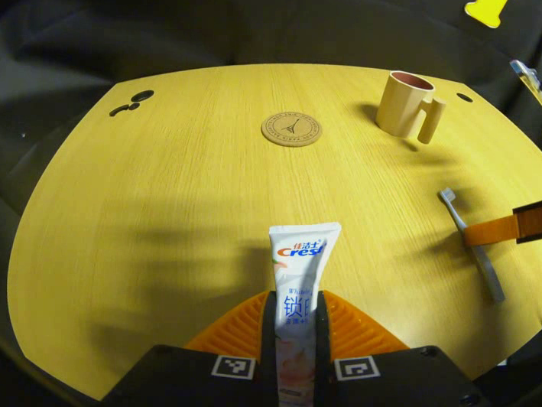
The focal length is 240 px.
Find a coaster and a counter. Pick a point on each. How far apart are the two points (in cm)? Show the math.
Coaster: pixel (291, 129), depth ~ 35.4 cm
Counter: pixel (177, 197), depth ~ 26.2 cm
Difference across the image ~ 17.2 cm
Depth difference = 35.4 - 26.2 = 9.2 cm
Straight-line distance = sqrt(difference across the image**2 + depth difference**2) = sqrt(17.2**2 + 9.2**2) = 19.5 cm
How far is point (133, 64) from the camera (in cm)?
40.7
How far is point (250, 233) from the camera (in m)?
0.241
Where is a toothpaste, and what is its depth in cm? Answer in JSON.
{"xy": [300, 281], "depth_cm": 13.0}
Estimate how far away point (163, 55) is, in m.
0.420
